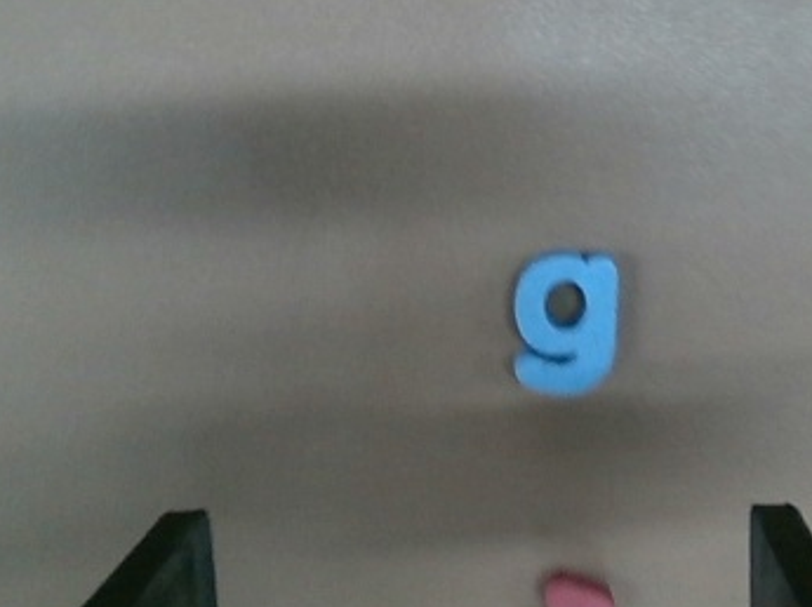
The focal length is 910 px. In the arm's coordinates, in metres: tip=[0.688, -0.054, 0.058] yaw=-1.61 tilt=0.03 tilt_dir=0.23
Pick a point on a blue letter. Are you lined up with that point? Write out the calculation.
Blue letter: pixel (568, 361)
Spot straight below the gripper: (499, 412)
Gap right in the image ≈ 0.017 m
Gap up in the image ≈ 0.014 m
Image right, in the arm's axes = (cos(yaw), sin(yaw)) = (cos(-1.61), sin(-1.61)) = (-0.039, -0.999)
Image up, in the arm's axes = (-sin(yaw), cos(yaw)) = (0.999, -0.039)
Move = gap right × image right + gap up × image up = 0.017 × (-0.039, -0.999) + 0.014 × (0.999, -0.039) = (0.013, -0.018) m
Goal = tip + move = (0.688, -0.054) + (0.013, -0.018) = (0.701, -0.072) m
Length of the move = √(0.013² + (-0.018)²) = 0.022 m
Lined up (within 0.02 m)? 0.022 ≥ 0.02, so no
